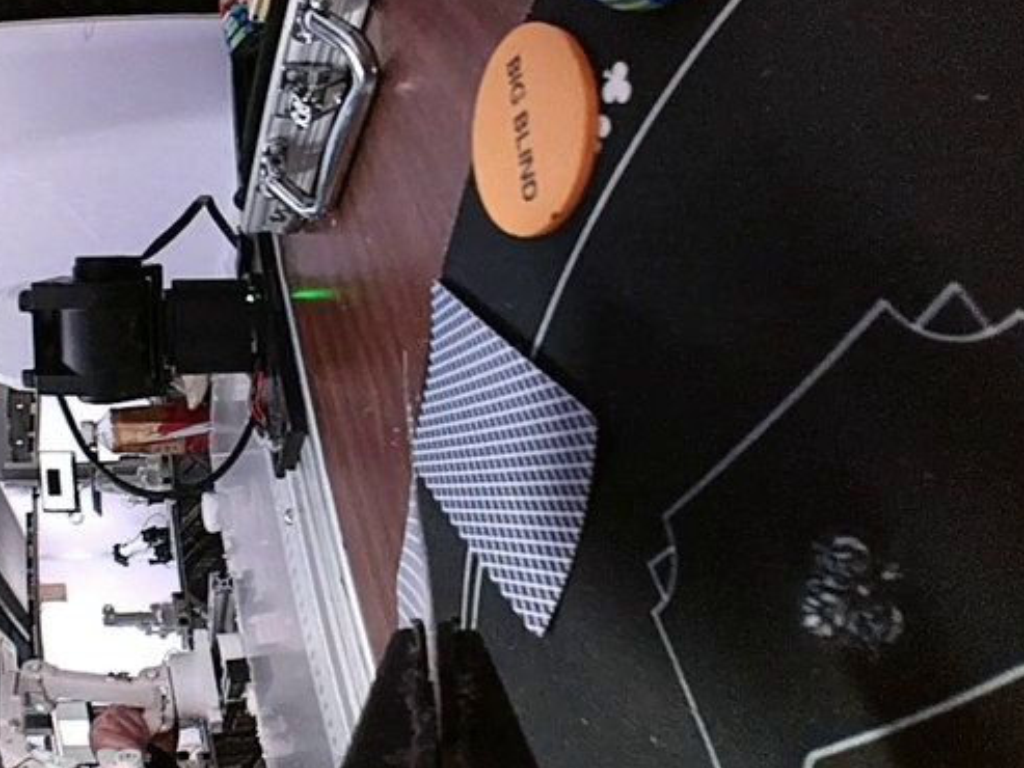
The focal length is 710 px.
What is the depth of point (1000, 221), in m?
0.062
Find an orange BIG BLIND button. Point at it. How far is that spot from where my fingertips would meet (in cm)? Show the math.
Where the fingertips would meet: at (439, 658), depth ≈ 9.2 cm
Orange BIG BLIND button: at (534, 121), depth ≈ 15.0 cm
Ahead = object depth - fingertip depth = 15.0 - 9.2 = 5.8 cm
Right of the fingertips ≈ 2.2 cm
Down from the fingertips ≈ -8.9 cm
Straight-line distance = √(ahead² + right² + down²) = √(5.8² + 2.2² + (-8.9)²) = 10.8 cm
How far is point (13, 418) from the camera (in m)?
3.557
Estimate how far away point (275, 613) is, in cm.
49.4
